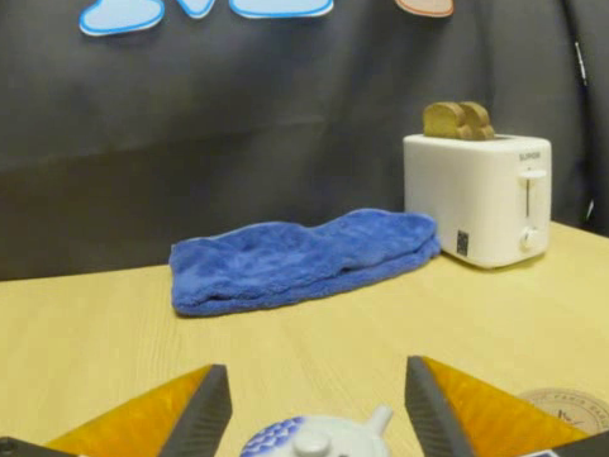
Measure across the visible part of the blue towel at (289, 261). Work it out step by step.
Real size: about 32.8 cm
Edge pixels: (174, 278), (437, 241)
Apparent size = sqrt((437 - 174)^2 + (278 - 241)^2) = 266 px
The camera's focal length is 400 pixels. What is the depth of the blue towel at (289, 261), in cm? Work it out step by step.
Distance from the camera = focal length * real size / apparent size = 400 * 32.8 / 266 = 49.3 cm
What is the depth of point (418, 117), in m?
0.65
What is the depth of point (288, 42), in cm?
54.4
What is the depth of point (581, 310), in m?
0.32
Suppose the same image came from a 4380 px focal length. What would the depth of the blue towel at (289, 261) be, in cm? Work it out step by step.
Distance from the camera = focal length * real size / apparent size = 4380 * 32.8 / 266 = 540.1 cm
